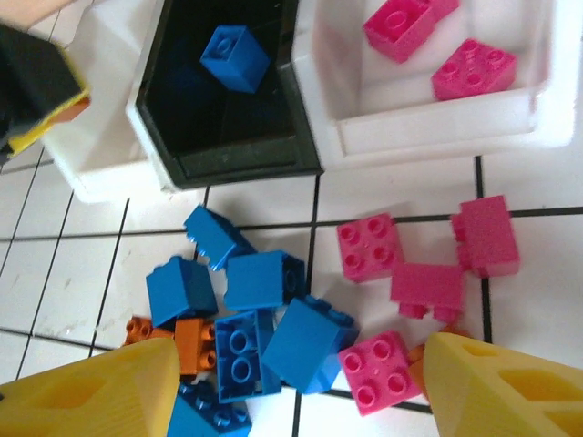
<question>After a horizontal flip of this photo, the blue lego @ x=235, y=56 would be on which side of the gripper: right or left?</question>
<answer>right</answer>
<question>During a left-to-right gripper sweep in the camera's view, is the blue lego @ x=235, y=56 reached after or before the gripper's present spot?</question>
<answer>before</answer>
